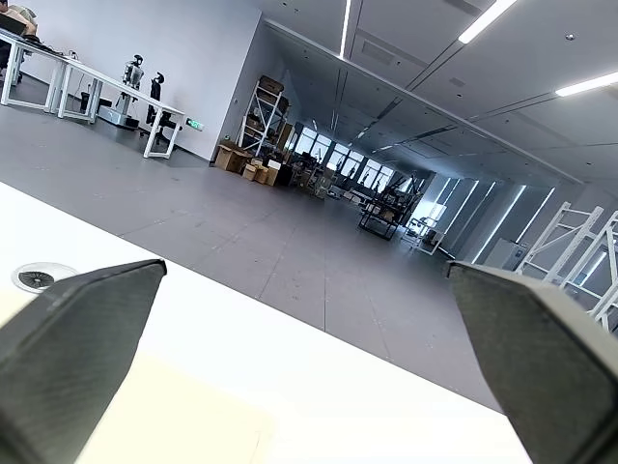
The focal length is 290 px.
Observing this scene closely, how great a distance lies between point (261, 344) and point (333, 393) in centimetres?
9.8

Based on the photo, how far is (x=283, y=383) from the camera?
0.992 feet

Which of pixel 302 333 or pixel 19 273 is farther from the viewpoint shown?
pixel 302 333

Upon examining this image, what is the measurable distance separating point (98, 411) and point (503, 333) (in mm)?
94

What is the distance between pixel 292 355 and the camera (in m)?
0.348

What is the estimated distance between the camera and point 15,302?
262 millimetres

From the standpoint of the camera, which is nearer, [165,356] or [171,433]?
[171,433]

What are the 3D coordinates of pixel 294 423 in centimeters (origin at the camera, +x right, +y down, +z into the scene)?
(-1.3, 15.8, 26.4)

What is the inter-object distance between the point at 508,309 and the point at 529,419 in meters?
0.022

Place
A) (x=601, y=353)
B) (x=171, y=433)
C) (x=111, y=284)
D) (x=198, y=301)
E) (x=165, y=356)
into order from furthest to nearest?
(x=198, y=301) > (x=165, y=356) > (x=171, y=433) > (x=111, y=284) > (x=601, y=353)

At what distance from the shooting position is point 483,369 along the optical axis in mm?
77

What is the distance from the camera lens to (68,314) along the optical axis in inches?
2.18

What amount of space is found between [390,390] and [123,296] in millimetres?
365

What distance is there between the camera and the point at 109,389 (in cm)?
7.0

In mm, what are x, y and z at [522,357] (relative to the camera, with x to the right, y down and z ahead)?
(46, 23, 62)

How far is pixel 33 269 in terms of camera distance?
30.6cm

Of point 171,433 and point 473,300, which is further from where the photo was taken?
point 171,433

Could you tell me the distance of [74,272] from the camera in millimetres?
328

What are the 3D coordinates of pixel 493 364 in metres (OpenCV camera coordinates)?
(0.046, 0.029, 0.072)

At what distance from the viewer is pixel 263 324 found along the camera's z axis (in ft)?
1.251

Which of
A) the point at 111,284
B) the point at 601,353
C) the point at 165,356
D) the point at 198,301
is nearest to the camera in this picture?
the point at 601,353

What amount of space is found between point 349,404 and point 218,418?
0.460 feet

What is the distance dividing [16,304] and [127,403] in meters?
0.145
